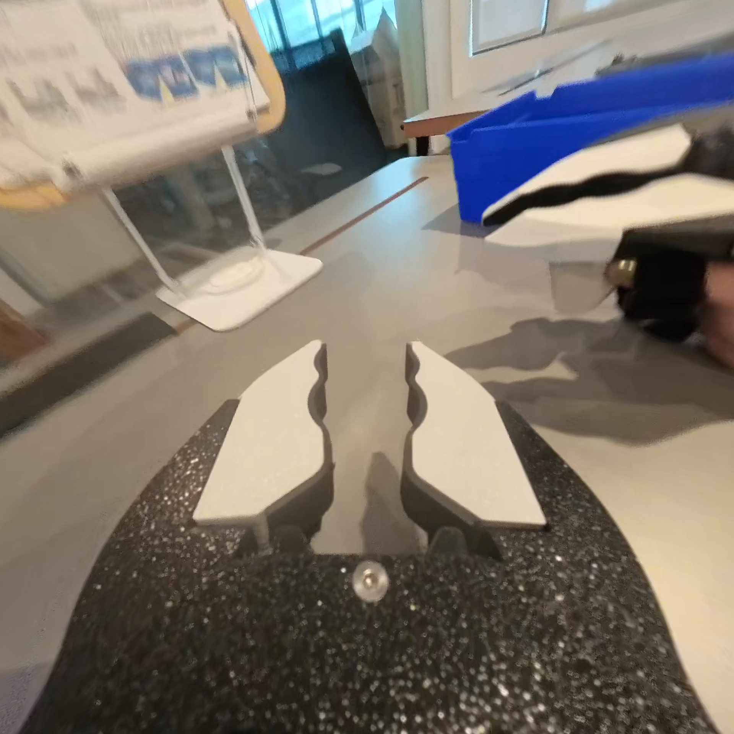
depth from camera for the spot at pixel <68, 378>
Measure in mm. 340 mm
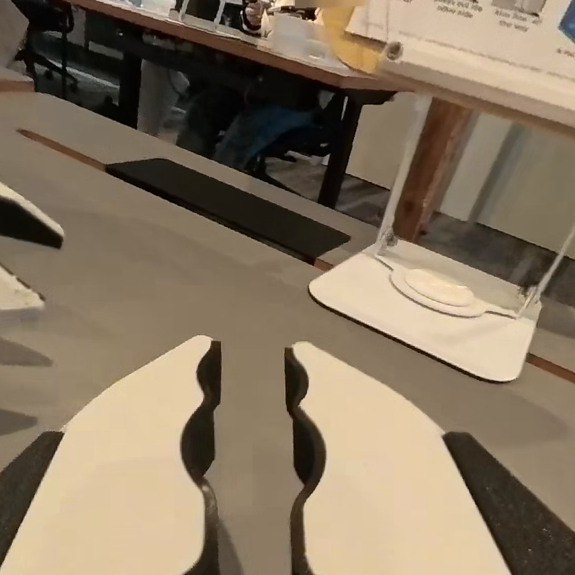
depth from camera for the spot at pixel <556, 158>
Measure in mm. 3556 mm
